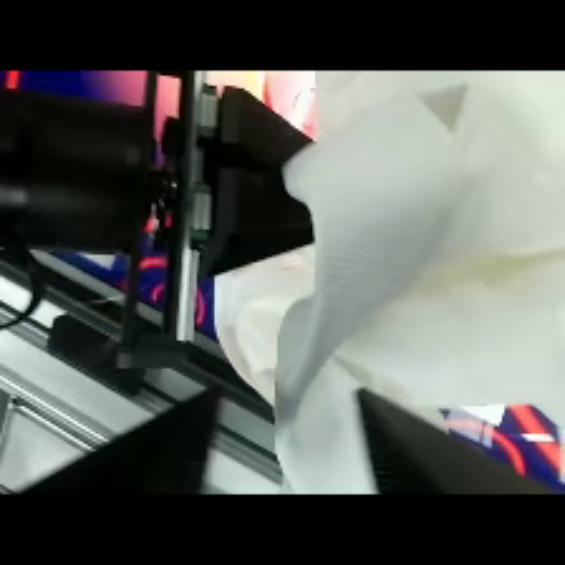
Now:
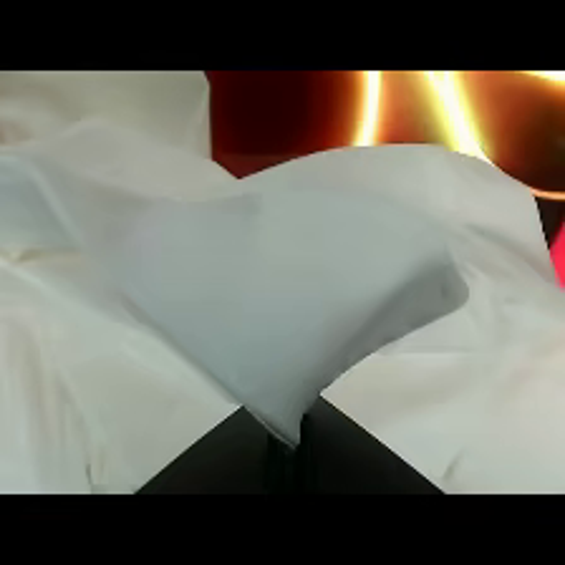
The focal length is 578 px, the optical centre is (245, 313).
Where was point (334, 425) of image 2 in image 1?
on the gripper
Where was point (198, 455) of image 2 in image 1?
on the gripper
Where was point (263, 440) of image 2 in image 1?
on the gripper
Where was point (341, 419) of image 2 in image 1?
on the gripper
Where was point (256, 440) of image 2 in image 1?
on the gripper
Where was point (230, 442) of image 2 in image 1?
on the gripper
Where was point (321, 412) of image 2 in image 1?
on the gripper
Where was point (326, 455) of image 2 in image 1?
on the gripper
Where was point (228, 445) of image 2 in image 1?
on the gripper
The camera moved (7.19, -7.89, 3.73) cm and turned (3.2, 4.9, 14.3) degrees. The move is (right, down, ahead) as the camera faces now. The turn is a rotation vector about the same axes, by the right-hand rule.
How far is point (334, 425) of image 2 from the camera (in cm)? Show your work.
Same point in image 1: it moves with the camera, so can't triangulate
Depth ≈ 14.1 cm
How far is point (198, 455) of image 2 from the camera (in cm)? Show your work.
Same point in image 1: it moves with the camera, so can't triangulate
Depth ≈ 12.2 cm
